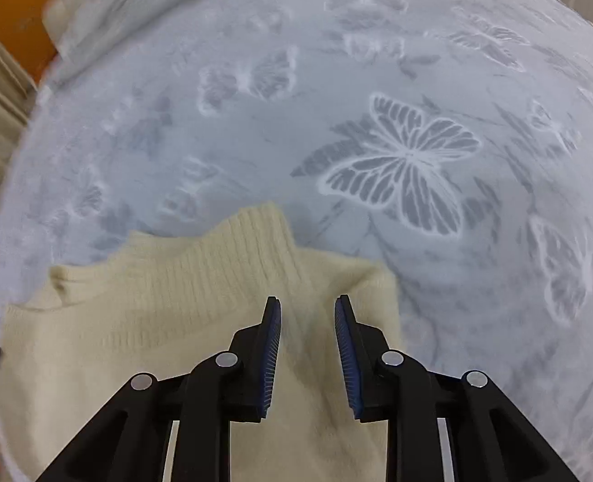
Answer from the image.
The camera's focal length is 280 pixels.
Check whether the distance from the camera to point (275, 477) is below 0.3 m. Yes.
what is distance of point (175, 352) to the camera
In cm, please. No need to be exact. Looks like 17 cm.
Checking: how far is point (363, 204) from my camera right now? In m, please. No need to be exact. Estimated at 0.19 m.
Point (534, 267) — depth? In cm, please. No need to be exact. The camera is 14 cm from point (534, 267).
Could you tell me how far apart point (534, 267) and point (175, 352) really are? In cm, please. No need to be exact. Around 26 cm, point to point.
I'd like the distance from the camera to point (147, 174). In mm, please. It's 270 mm away.
